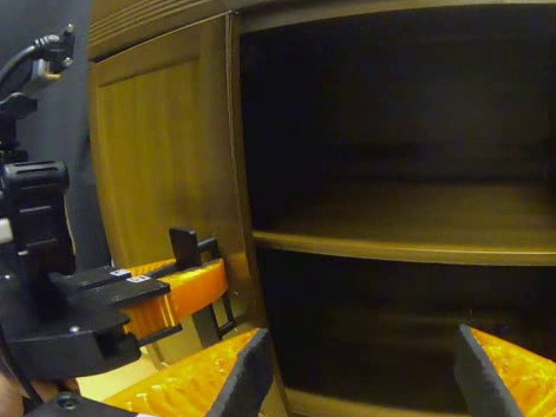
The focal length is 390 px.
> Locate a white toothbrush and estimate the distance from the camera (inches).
No white toothbrush visible.
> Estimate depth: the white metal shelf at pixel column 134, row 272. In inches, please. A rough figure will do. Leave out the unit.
White metal shelf not visible.
